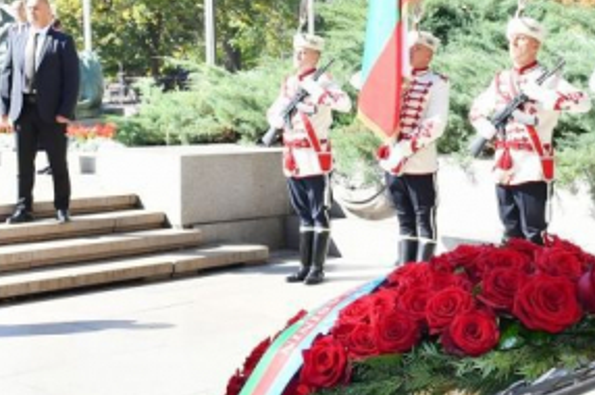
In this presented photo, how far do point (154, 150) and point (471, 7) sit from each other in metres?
3.91

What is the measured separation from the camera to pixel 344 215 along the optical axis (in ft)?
38.6

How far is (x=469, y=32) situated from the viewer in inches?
515

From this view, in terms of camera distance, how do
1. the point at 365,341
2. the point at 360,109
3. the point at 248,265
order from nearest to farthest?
the point at 365,341 → the point at 360,109 → the point at 248,265

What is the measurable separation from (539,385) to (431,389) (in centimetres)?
21

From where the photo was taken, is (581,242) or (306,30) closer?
(581,242)

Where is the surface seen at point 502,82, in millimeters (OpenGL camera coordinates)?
(1507, 856, -8996)

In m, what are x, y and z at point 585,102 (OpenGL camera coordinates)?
(2.05, 0.68, -8.74)

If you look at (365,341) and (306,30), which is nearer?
(365,341)

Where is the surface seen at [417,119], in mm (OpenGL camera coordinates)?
(923, 608, -9389)

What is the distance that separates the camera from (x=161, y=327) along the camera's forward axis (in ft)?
27.0

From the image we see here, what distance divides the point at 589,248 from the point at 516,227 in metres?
1.13

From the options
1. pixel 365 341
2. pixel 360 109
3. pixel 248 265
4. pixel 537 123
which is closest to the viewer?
pixel 365 341

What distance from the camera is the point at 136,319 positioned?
8.54 meters

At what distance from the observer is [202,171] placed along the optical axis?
11.5m

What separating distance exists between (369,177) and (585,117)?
2054mm

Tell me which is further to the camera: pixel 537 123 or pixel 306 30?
pixel 306 30

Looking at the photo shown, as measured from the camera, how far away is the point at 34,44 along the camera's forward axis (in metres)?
10.7

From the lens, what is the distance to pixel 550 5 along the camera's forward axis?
39.3ft

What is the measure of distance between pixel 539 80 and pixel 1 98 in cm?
499

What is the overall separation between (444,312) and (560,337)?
219mm

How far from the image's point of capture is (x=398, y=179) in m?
9.63

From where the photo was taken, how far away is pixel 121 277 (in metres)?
10.1
